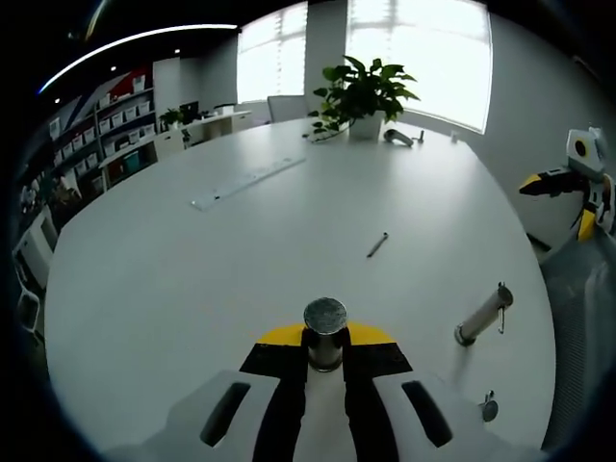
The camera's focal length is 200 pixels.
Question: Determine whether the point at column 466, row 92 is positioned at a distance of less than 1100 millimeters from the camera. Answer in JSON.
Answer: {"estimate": false}

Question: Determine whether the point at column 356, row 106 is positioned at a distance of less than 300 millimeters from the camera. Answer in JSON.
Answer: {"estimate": false}

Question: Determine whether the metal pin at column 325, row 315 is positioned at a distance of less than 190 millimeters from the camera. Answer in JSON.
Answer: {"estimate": true}

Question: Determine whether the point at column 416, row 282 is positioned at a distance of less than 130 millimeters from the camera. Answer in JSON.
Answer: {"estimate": false}

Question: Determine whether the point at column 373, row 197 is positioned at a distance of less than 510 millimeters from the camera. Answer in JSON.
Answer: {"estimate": true}

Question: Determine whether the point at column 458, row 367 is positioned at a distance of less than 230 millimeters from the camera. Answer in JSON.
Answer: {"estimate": true}

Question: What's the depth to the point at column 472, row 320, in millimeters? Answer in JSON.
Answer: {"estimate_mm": 132}

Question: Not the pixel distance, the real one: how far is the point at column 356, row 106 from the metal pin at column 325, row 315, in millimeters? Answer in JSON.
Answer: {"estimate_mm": 784}

